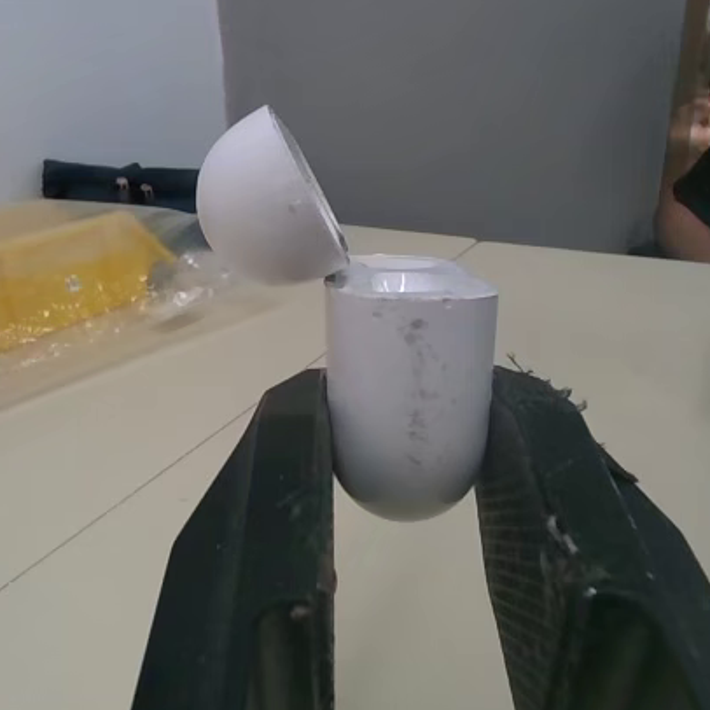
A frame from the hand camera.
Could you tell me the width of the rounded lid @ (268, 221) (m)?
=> 0.015 meters
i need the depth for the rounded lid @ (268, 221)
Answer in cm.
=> 7.9 centimeters
